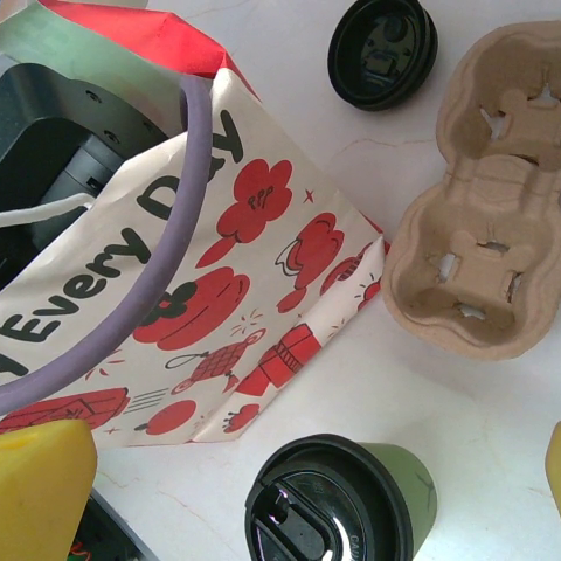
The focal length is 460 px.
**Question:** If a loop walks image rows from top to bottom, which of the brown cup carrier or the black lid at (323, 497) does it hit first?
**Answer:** The brown cup carrier

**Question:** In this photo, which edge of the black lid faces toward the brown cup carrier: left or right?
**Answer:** Right

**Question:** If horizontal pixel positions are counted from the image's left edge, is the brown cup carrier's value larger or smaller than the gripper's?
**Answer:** Larger

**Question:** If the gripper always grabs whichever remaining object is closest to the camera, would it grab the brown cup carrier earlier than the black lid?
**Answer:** No

